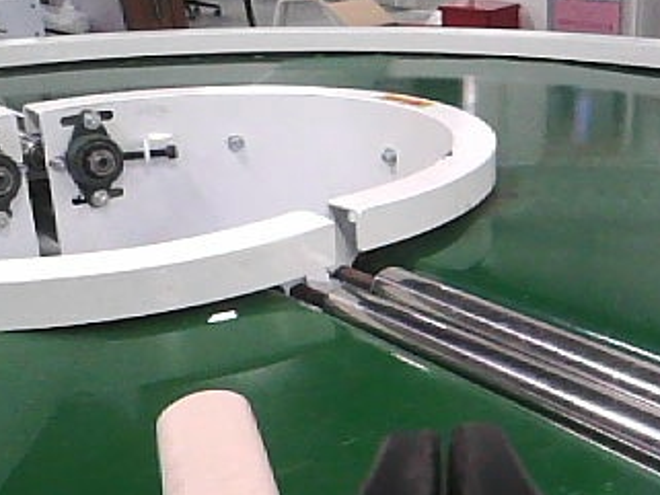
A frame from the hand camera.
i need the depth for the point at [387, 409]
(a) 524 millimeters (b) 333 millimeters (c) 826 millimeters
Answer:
a
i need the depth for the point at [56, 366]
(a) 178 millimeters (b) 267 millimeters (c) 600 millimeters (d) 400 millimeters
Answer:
c
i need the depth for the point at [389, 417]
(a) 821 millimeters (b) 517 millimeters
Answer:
b
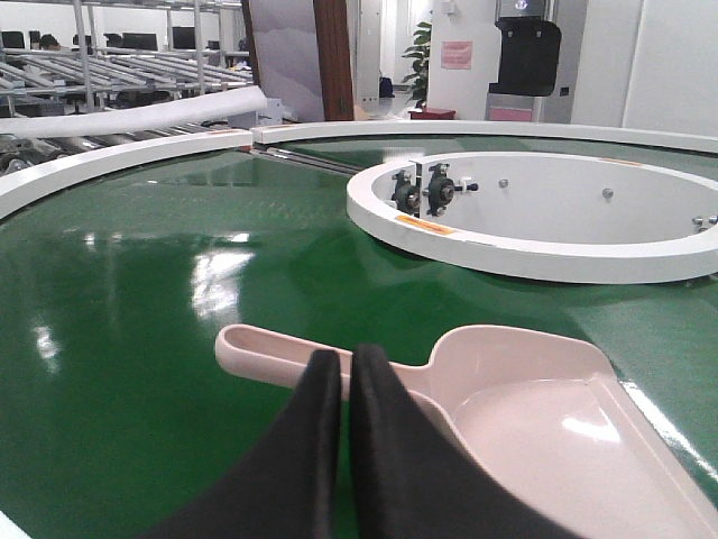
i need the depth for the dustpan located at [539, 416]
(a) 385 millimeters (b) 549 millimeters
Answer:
a
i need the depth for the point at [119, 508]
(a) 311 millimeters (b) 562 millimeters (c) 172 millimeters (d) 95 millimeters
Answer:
a
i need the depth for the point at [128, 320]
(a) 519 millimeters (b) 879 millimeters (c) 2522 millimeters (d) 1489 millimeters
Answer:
a
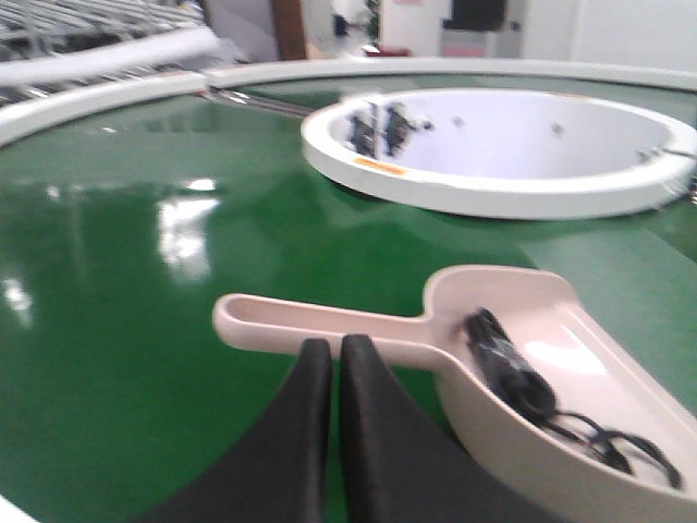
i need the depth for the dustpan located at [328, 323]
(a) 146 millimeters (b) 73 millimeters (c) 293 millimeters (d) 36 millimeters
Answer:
c
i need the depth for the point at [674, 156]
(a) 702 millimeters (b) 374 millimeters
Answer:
a
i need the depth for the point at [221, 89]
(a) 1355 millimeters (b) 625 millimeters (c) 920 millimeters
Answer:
a
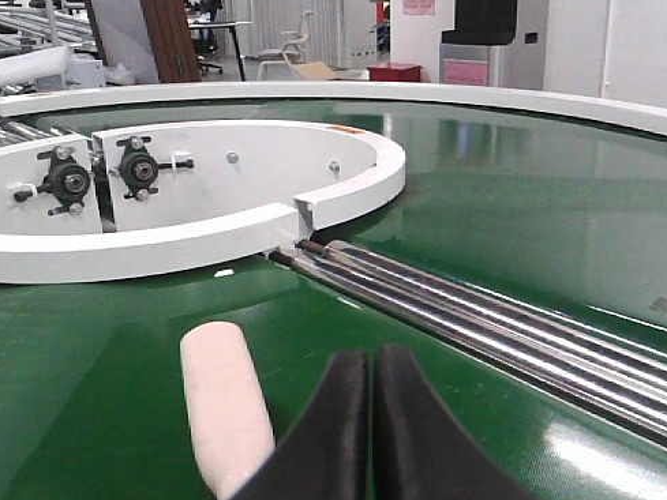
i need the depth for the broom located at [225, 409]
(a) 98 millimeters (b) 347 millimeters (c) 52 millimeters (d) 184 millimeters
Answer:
b
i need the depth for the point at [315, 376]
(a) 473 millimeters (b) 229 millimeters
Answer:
a
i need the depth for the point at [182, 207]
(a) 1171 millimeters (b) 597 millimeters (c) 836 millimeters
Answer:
a
